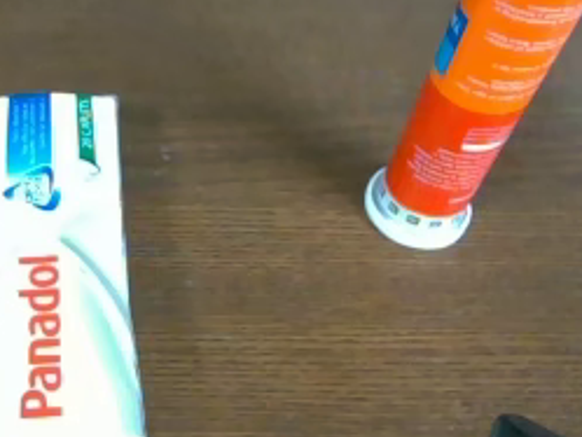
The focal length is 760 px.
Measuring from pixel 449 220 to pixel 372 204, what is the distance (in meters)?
0.025

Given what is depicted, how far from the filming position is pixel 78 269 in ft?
0.684

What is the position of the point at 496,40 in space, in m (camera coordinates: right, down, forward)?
(0.049, -0.044, 0.203)

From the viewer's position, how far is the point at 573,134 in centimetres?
31.4

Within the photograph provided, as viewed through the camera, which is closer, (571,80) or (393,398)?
(393,398)

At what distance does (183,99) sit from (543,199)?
0.440ft

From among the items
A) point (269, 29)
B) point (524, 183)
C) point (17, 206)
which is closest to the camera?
point (17, 206)

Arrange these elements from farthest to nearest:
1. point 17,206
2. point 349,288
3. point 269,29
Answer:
point 269,29 → point 349,288 → point 17,206

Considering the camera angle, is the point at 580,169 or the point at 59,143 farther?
the point at 580,169

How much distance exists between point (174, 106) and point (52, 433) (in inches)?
5.77

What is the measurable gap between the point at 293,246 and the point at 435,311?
0.160 ft

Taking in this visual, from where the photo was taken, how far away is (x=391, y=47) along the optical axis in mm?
329

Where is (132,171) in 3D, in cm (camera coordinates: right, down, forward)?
(-5.7, -1.7, 26.8)

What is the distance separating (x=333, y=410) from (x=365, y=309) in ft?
0.121

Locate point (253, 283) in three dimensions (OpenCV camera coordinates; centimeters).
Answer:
(-1.3, 2.1, 25.0)

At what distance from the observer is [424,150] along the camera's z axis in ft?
0.795

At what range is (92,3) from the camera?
0.321 meters

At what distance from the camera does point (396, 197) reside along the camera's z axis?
0.863 feet

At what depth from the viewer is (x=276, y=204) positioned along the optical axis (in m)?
0.271

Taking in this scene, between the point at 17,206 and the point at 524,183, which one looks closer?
the point at 17,206

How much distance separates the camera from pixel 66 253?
21.1 cm

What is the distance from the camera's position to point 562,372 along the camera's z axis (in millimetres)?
251
